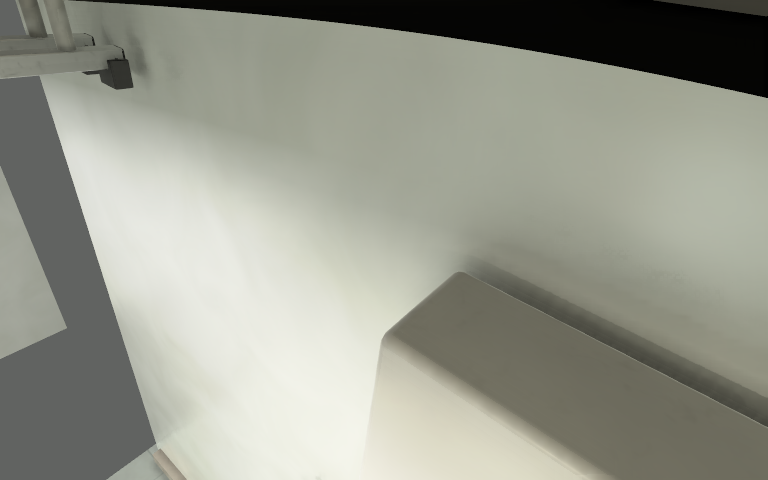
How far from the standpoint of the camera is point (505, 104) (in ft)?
1.631

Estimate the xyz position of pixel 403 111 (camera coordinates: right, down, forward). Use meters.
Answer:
(0.027, -0.178, 0.587)

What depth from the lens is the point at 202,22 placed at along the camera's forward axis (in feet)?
2.563

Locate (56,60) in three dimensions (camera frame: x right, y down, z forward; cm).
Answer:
(-64.2, -35.2, 83.1)

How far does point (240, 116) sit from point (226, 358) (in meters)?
0.838

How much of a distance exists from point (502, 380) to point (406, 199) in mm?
312

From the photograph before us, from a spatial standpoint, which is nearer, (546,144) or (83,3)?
(546,144)

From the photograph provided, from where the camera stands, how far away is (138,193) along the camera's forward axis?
1272 mm

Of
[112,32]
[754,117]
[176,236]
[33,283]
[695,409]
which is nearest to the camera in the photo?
[754,117]

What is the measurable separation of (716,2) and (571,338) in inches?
13.48

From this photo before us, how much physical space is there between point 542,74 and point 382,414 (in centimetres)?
42.8

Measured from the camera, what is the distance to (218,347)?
1.351 m

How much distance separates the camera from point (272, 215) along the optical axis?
88.1cm

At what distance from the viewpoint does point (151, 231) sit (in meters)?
1.324

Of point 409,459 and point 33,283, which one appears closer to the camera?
point 409,459

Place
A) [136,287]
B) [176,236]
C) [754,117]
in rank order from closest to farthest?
[754,117] < [176,236] < [136,287]

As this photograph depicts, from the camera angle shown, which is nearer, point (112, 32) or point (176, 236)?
point (112, 32)

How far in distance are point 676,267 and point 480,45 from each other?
1.068 feet

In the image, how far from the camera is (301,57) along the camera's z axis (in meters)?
0.665

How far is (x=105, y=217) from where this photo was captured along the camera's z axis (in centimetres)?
154.6

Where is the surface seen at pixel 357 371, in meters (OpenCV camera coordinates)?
(-0.057, 0.282, 0.909)

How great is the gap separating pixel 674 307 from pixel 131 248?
62.77 inches

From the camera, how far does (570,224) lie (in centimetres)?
50.4
